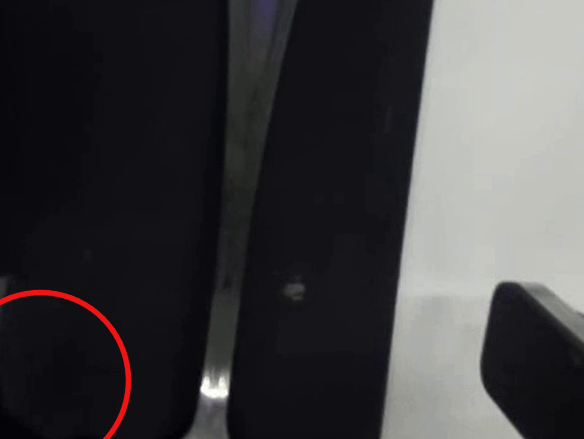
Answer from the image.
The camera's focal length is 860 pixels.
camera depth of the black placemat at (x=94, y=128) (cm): 16.0
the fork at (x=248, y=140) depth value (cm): 16.3
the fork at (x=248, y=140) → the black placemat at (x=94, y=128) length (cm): 2.9
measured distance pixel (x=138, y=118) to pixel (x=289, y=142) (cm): 2.9
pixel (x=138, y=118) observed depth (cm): 16.1
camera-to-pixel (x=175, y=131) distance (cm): 16.2
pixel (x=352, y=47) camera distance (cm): 16.2
